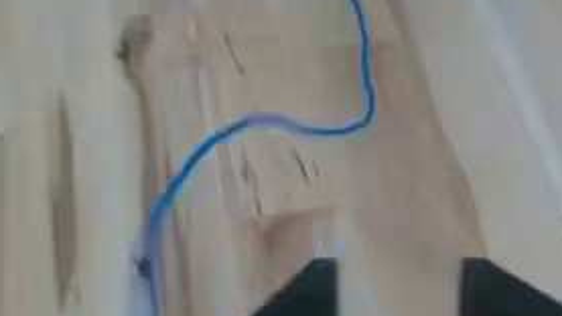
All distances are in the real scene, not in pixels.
Next, the distance between the spot at (220, 264) and the spot at (226, 199). A rough figure will do.
=> 3cm
From this vantage point, how far off is the spot at (492, 124)? A rough figure will do.
=> 29cm
distance camera the spot at (218, 238)
A rough figure will do.
=> 26cm
Depth to the spot at (552, 235), please. A rough figure will do.
=> 26cm
The spot at (151, 77) is how far from the camera? A rough figure will do.
=> 30cm
Estimate how far from the lens the spot at (220, 264) is. A rough figure will do.
=> 25cm
What distance is the spot at (128, 278) from the camera at? A rough figure will do.
=> 25cm
What distance separates the spot at (226, 199) from the camera? A rough figure will do.
=> 27cm
